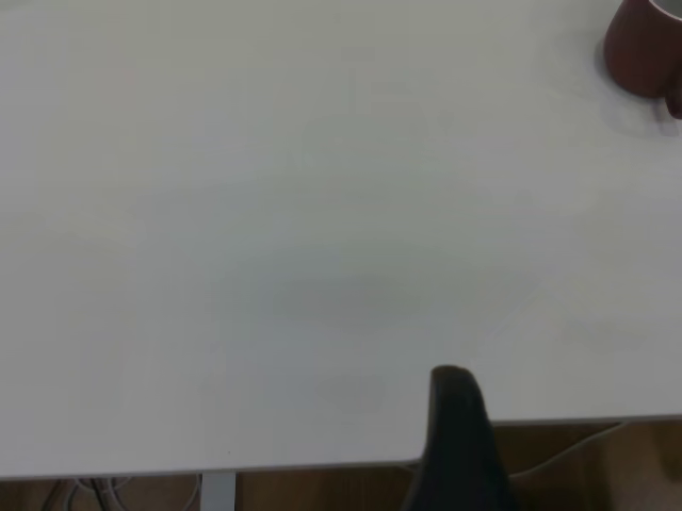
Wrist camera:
(1) Give me the range from the camera to the spot at (524,361). (in m) Leave out the unit.
Solution: 0.474
(2) Judge whether the red cup located at (643,48) lies more than 1 m away from the camera. True or false?
Solution: false
(3) Say which is more distant from the camera: the spot at (174,378) or the spot at (288,150).
Solution: spot at (288,150)
(4) What's the distance from my viewpoint to the spot at (448,159), in m? Leave out the unit.
Solution: 0.546
(5) For this image, is the camera closer to the spot at (556,233) or not, when compared with the spot at (45,21)? True or false?
Solution: true
